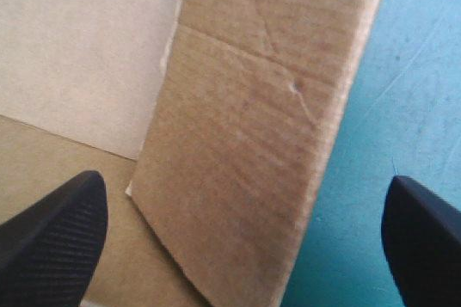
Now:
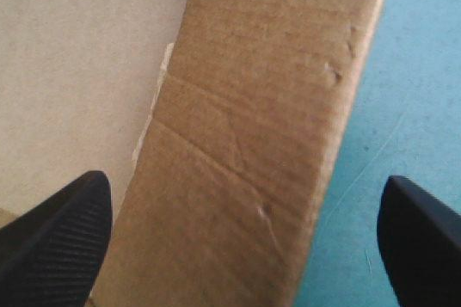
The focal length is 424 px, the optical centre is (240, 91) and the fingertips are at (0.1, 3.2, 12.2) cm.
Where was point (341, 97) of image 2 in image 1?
out of view
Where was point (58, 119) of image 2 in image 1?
[80, 35]
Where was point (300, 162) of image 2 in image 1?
[334, 31]
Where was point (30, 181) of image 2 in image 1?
[58, 98]
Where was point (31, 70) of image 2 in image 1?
out of view
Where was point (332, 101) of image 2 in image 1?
out of view
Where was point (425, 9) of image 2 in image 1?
out of view
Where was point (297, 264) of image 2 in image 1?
[329, 128]
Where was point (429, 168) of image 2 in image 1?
out of view
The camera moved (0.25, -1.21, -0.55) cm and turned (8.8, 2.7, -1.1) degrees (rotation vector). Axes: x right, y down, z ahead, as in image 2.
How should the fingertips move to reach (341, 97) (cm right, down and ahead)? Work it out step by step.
Match in image 1: out of view, so can't triangulate
Depth ≈ 11.2 cm
Right of the camera = (x - centre x) * depth / focal length = (341 - 240) * 11.2 / 424 = 2.7 cm
Down from the camera = (y - centre y) * depth / focal length = (97 - 91) * 11.2 / 424 = 0.2 cm
Offset = (right, down, depth) - fingertips = (2.7, 0.2, 11.2) - (0.1, 3.2, 12.2) = (2.6, -3.0, -1.0) cm
Between the fingers? no
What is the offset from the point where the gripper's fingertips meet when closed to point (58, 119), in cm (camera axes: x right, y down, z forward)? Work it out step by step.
Match in image 1: (80, 35)
Lens distortion: small
Corrected for the turn = (80, 35) rotated by (-8.8, -2.7, 1.1) degrees = (59, 97)
Shift in y = 97 - 119 = -22 px
Pixels from centre = 97 - 91 = 6 px
Depth = (focal length * move down - pixels from centre * move ahead) / shift = (424 * (-1.21) - 6 * (-0.55)) / (-22) = (-513.04 - (-3.3)) / (-22) = -509.74 / (-22) = 23.2 cm
Right of the camera ≈ -9.8 cm
Down from the camera ≈ 1.5 cm
Offset = (right, down, depth) - fingertips = (-9.8, 1.5, 23.2) - (0.1, 3.2, 12.2) = (-9.9, -1.7, 11.0) cm
Between the fingers? no
